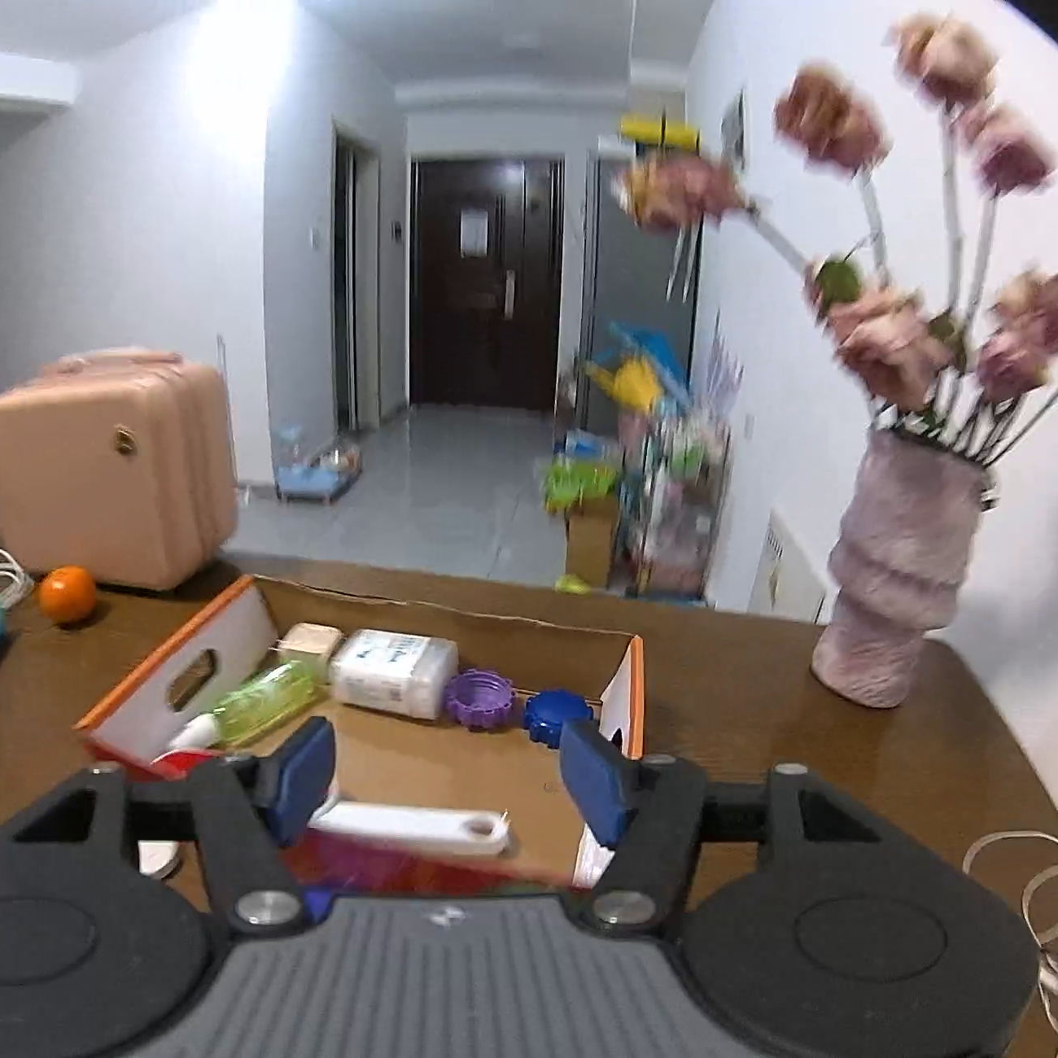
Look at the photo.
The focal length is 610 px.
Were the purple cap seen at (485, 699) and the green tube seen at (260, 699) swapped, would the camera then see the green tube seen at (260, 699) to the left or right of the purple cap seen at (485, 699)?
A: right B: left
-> A
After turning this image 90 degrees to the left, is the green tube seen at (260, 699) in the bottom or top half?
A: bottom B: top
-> A
